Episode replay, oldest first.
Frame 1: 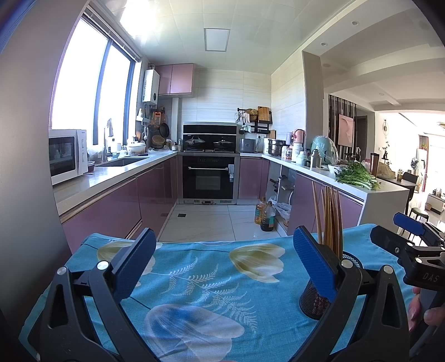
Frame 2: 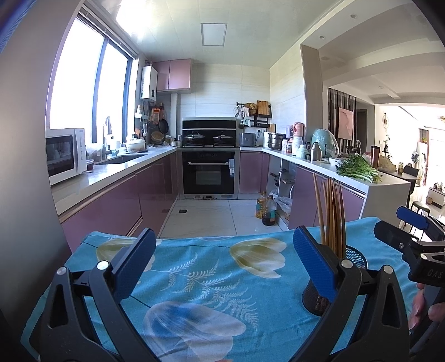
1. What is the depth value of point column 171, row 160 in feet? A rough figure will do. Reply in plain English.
The depth is 7 feet.
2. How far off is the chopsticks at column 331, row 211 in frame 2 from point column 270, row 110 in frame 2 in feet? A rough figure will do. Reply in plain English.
Estimated: 10 feet.
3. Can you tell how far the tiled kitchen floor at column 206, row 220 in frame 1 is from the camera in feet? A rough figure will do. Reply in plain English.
I'd estimate 7 feet.
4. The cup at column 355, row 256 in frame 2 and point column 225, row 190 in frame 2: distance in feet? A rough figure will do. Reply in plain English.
They're about 8 feet apart.
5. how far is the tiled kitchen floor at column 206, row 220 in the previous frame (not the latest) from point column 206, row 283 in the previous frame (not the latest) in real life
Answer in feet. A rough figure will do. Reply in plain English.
roughly 6 feet
